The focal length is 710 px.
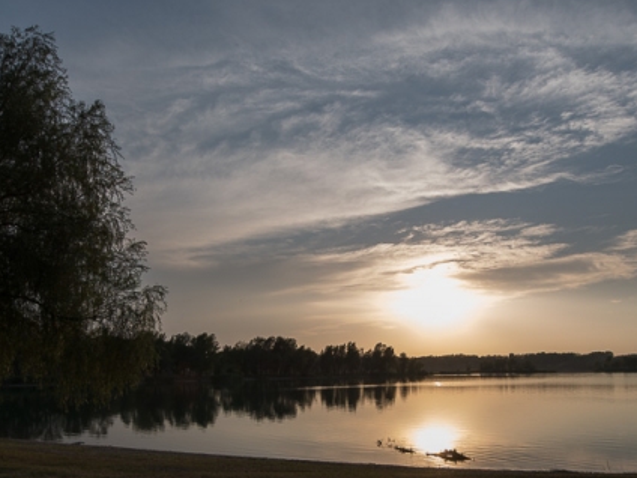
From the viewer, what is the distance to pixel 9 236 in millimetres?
16796

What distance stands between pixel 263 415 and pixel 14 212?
40366 mm

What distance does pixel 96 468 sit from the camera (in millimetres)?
15979

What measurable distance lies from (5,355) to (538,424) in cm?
3550

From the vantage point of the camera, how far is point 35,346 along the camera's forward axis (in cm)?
1783

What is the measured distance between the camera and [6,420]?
149 ft

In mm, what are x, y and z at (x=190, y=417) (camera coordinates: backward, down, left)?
(-52358, 13212, 9511)

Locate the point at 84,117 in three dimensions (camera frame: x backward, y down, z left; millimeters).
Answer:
(-18684, -3121, 6063)

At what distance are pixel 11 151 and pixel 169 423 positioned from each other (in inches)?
1296

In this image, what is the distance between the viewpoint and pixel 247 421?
49323 mm

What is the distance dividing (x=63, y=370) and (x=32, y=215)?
406 cm

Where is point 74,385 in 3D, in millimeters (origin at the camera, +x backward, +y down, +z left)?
(-18154, 3763, 6251)

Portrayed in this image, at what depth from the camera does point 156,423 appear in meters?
46.4

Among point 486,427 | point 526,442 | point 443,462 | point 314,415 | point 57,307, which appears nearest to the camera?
point 57,307

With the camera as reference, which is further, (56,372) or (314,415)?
(314,415)

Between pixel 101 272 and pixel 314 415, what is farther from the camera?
pixel 314 415

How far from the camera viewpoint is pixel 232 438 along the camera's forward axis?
37.6 meters

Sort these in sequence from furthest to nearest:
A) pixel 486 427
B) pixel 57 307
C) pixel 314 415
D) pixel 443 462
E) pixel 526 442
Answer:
pixel 314 415
pixel 486 427
pixel 526 442
pixel 443 462
pixel 57 307

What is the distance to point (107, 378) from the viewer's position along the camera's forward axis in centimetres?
1816

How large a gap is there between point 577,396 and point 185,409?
44475 mm

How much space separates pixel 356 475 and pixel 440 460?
15.1m

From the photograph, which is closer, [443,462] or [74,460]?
[74,460]

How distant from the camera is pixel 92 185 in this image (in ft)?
60.8
